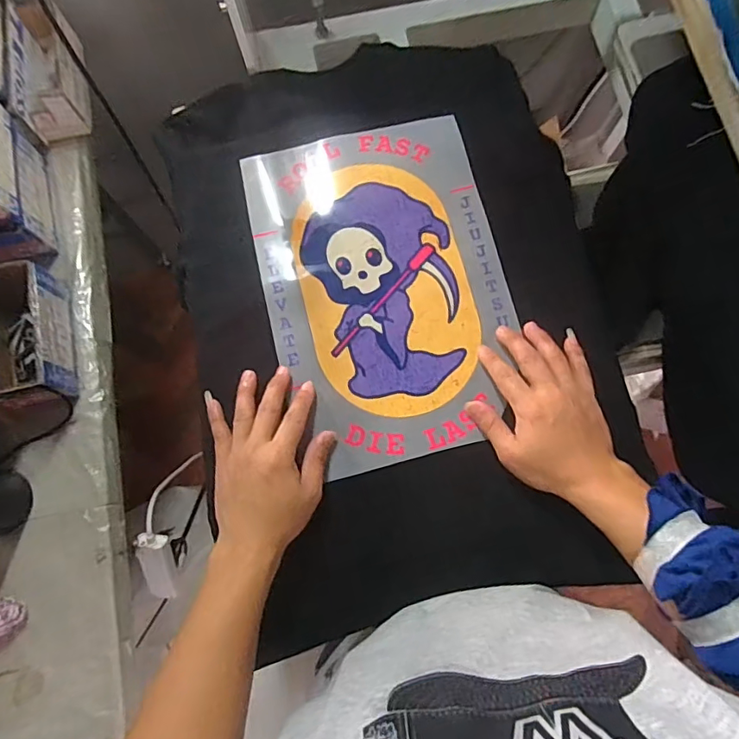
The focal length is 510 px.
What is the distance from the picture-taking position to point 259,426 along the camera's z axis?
461 millimetres

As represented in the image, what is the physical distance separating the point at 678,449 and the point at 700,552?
29.9cm

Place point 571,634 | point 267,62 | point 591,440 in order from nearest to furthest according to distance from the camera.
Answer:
point 571,634, point 591,440, point 267,62

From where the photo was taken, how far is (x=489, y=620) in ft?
1.294

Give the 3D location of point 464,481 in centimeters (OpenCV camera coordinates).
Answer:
(9.1, 10.7, 48.4)

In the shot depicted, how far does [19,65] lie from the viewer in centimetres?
68.2

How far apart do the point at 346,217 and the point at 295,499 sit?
0.297 m

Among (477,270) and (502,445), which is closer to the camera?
(502,445)

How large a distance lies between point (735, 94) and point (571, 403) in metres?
0.317

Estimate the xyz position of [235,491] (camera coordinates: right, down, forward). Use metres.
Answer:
(-0.117, 0.107, 0.441)

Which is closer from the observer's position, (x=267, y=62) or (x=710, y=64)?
(x=710, y=64)

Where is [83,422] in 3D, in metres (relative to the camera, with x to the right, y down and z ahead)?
(-0.360, 0.067, 0.635)

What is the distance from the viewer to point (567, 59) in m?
1.077

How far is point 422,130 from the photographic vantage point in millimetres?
567

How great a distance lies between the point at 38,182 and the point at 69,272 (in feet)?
0.411

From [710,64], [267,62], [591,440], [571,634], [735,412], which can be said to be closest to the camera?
[571,634]

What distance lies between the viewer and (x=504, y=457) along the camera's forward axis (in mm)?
459

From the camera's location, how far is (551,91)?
1135 millimetres

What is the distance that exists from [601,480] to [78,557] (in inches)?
23.05

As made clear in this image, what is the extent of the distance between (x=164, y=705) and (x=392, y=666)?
158 mm

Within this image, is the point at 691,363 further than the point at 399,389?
Yes

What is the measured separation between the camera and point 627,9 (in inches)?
30.05

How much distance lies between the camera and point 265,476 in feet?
1.409
